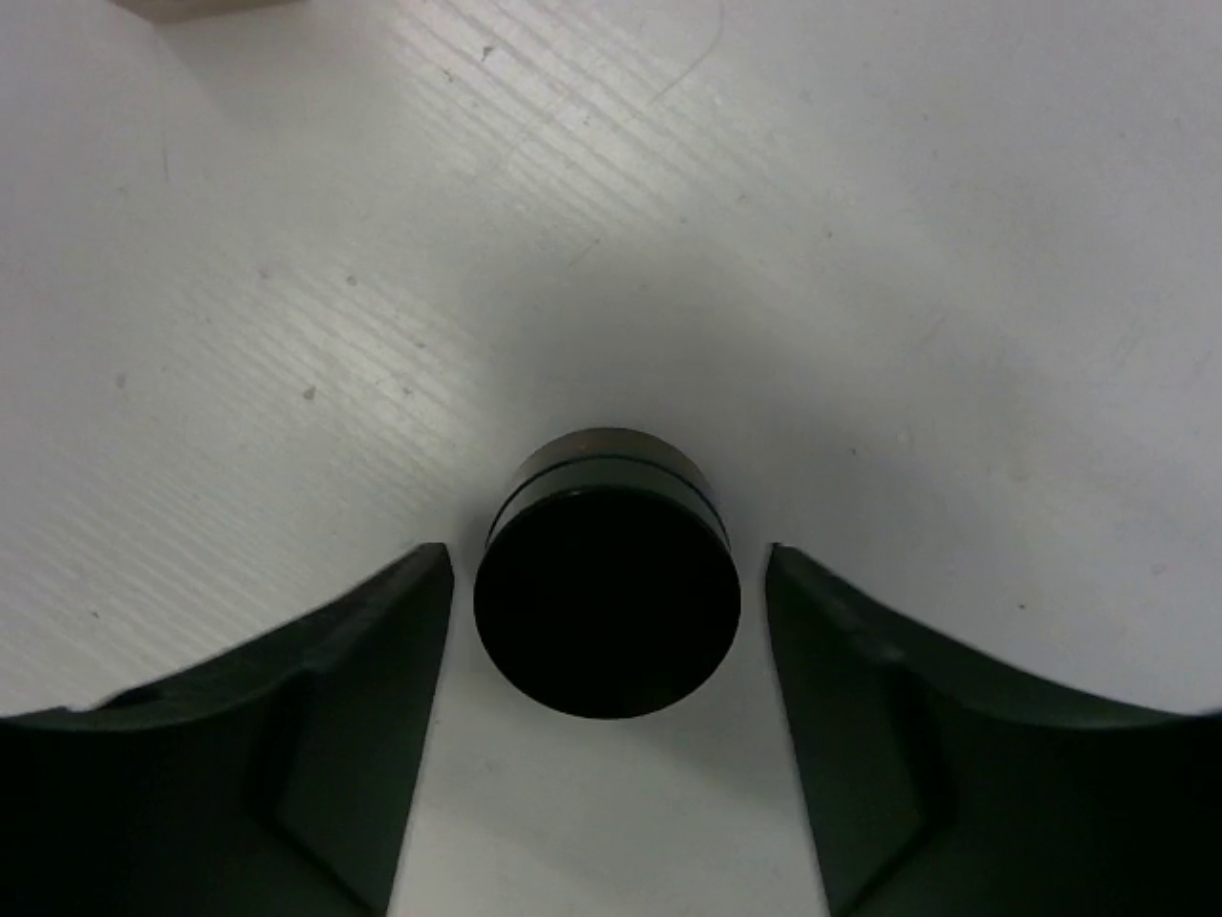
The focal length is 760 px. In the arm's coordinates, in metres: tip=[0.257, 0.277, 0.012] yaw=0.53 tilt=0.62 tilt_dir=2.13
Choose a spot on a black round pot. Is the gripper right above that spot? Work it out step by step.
Black round pot: at (608, 621)
Going straight down, the gripper lands at: (604, 560)
Gap right in the image ≈ 0.002 m
Gap up in the image ≈ -0.002 m
Image right, in the arm's axes = (cos(yaw), sin(yaw)) = (cos(0.53), sin(0.53)) = (0.863, 0.506)
Image up, in the arm's axes = (-sin(yaw), cos(yaw)) = (-0.506, 0.863)
Move = gap right × image right + gap up × image up = 0.002 × (0.863, 0.506) + (-0.002) × (-0.506, 0.863) = (0.003, -0.001) m
New position = tip + move = (0.257, 0.277) + (0.003, -0.001) = (0.260, 0.276) m
Length of the move = √(0.003² + (-0.001)²) = 0.003 m
Lined up (within 0.02 m)? 0.003 < 0.02, so yes
